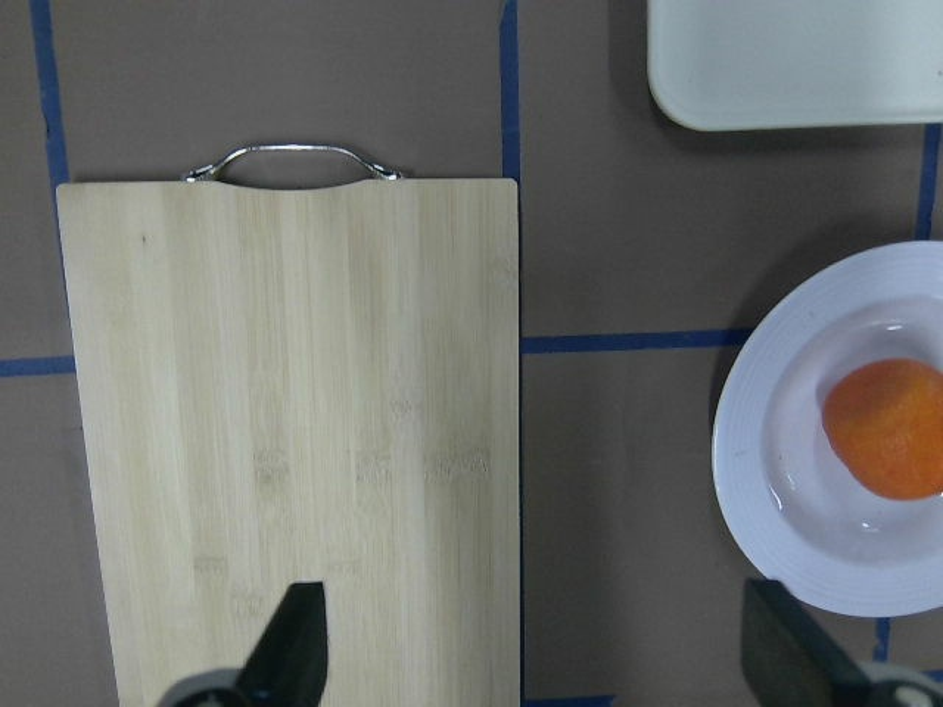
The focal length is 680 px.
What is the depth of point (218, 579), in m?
0.399
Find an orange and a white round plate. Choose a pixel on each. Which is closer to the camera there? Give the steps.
Orange: at (881, 413), depth ≈ 36.4 cm
White round plate: at (859, 553), depth ≈ 41.0 cm
Compare the depths: 36.4 < 41.0
Answer: orange
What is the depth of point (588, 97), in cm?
37.3
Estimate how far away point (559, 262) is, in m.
0.388
